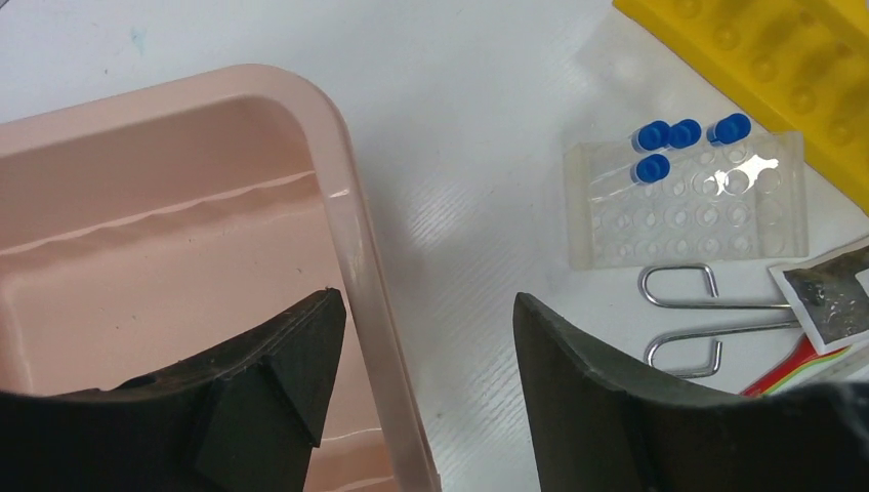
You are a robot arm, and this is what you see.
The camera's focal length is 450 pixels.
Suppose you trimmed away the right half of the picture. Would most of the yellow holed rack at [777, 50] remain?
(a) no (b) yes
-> a
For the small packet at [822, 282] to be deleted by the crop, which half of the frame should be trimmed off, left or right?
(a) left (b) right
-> b
